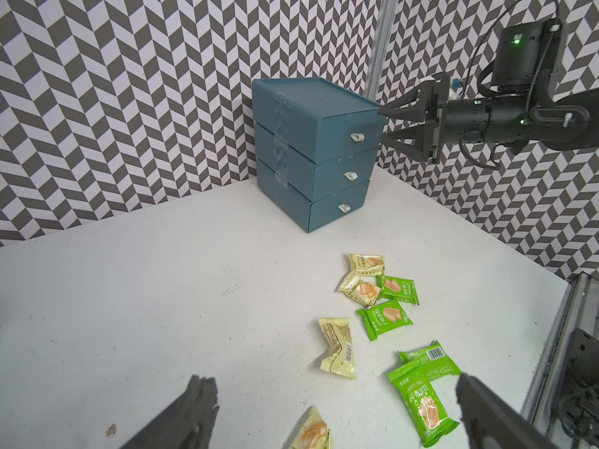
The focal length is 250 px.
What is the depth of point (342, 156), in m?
0.493
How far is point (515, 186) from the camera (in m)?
0.642
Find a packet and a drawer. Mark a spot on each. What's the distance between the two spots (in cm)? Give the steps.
Packet: pixel (338, 363), depth ≈ 34.8 cm
Drawer: pixel (313, 113), depth ≈ 42.2 cm
Offset across the image ≈ 36.1 cm
Depth offset = 42.2 - 34.8 = 7.4 cm
Straight-line distance = sqrt(offset across the image^2 + depth offset^2) = sqrt(36.1^2 + 7.4^2) = 36.9 cm
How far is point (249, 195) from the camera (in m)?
0.627
